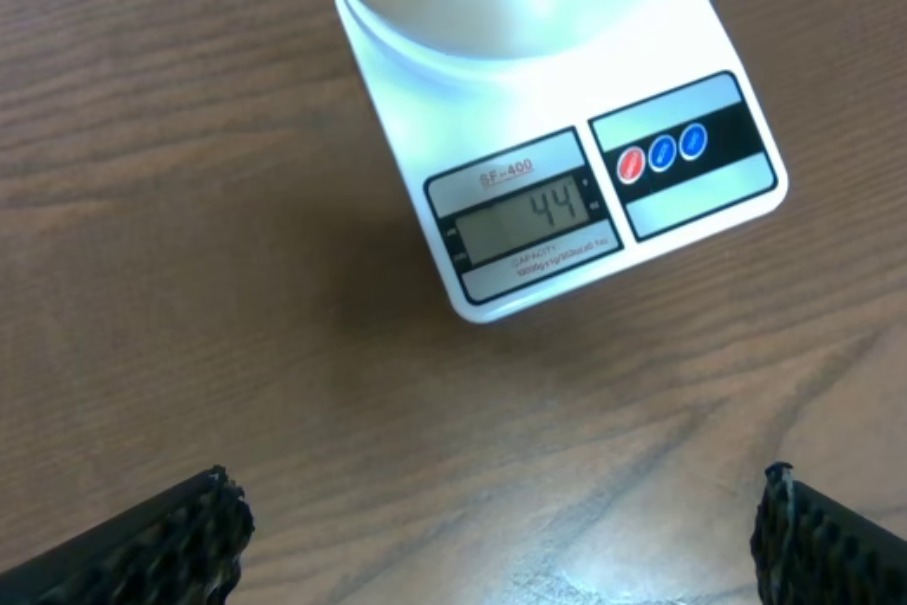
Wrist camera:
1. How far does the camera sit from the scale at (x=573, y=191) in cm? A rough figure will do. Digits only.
23
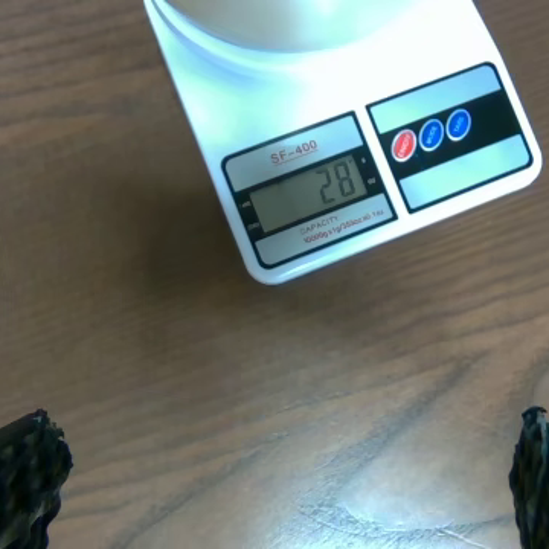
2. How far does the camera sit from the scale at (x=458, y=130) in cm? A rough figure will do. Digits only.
24
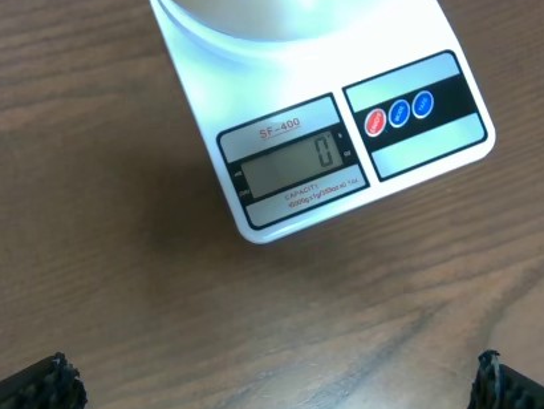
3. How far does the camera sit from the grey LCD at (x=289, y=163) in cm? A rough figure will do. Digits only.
23
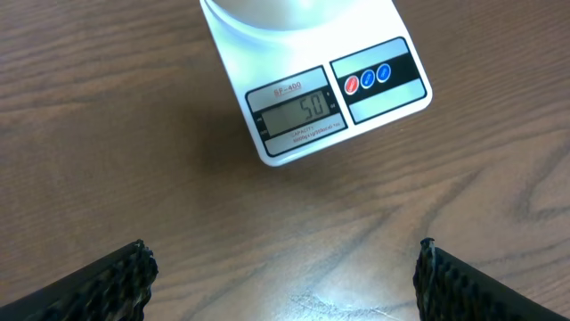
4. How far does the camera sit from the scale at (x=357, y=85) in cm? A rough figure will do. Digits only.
23
